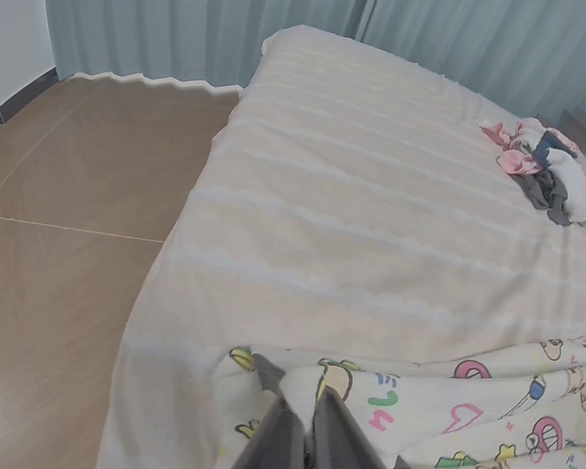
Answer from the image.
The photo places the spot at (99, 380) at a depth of 449 millimeters.
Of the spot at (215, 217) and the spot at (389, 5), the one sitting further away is the spot at (389, 5).
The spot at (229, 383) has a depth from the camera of 143 millimeters.
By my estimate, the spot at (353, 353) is 177 millimeters from the camera.
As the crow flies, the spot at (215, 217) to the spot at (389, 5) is 1339 millimeters.
